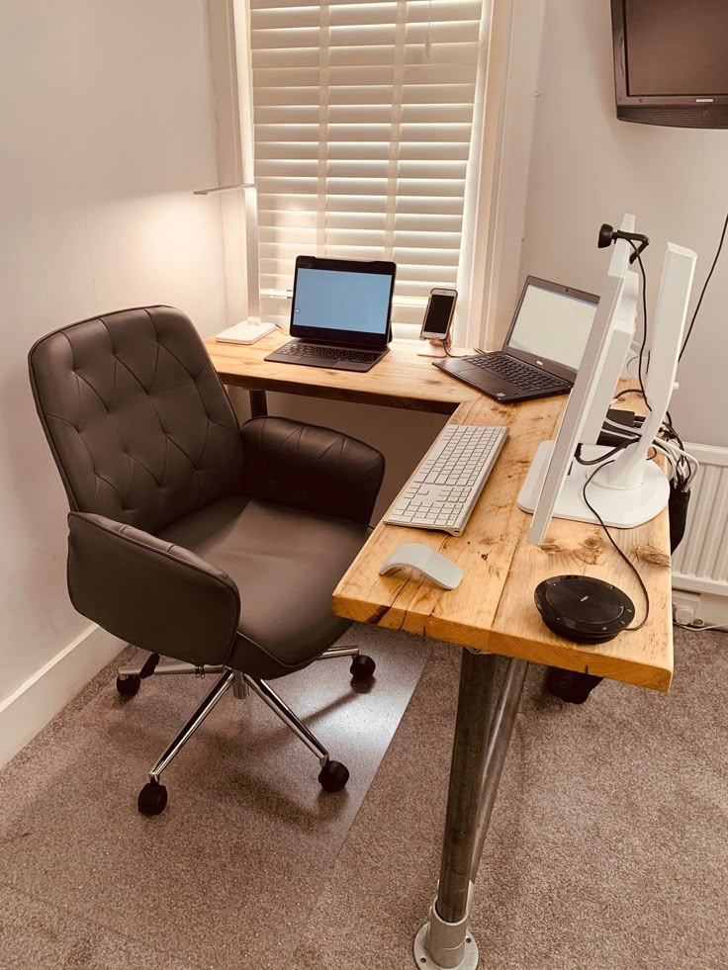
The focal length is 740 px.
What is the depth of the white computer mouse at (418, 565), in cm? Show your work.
Edges: (387, 558), (462, 575)
True size parallel to the image plane ≈ 11.5 cm
Size in the image = √((462 - 387)² + (575 - 558)²) = 77 px
Distance = focal length · true size / size in the image = 740 · 11.5 / 77 = 110.5 cm
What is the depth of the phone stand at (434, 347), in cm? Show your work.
Edges: (417, 350), (448, 352)
True size parallel to the image plane ≈ 9.2 cm
Size in the image = √((448 - 417)² + (352 - 350)²) = 31 px
Distance = focal length · true size / size in the image = 740 · 9.2 / 31 = 219.6 cm
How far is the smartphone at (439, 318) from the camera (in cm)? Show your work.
Edges: (444, 288), (433, 340)
True size parallel to the image plane ≈ 15.6 cm
Size in the image = √((444 - 433)² + (340 - 288)²) = 53 px
Distance = focal length · true size / size in the image = 740 · 15.6 / 53 = 217.8 cm
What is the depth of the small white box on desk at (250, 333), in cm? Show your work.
Edges: (215, 339), (276, 327)
True size parallel to the image plane ≈ 19.6 cm
Size in the image = √((276 - 215)² + (339 - 327)²) = 62 px
Distance = focal length · true size / size in the image = 740 · 19.6 / 62 = 233.9 cm
